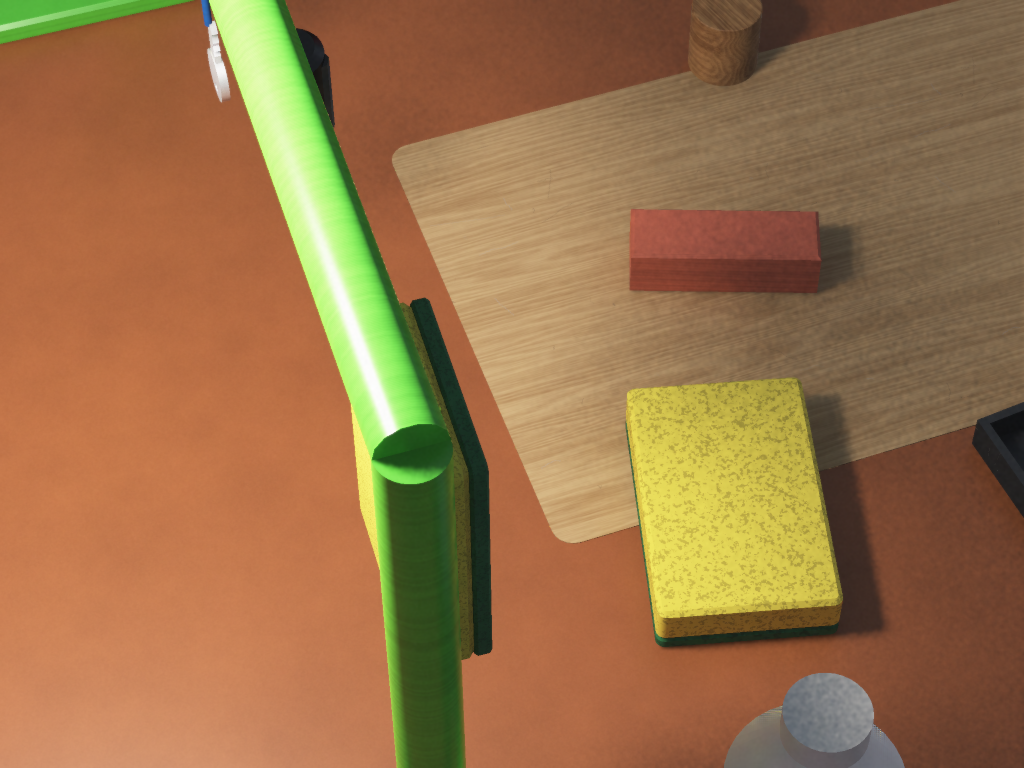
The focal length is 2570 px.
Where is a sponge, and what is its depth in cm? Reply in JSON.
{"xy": [731, 513], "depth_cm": 105.0}
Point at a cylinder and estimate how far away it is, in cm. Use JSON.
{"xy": [724, 40], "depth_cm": 120.5}
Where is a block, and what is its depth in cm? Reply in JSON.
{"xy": [724, 251], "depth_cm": 113.3}
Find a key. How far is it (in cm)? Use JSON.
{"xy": [217, 65], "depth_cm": 100.0}
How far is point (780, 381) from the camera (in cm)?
109.1
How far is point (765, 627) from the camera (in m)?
1.034
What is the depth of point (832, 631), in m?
1.041
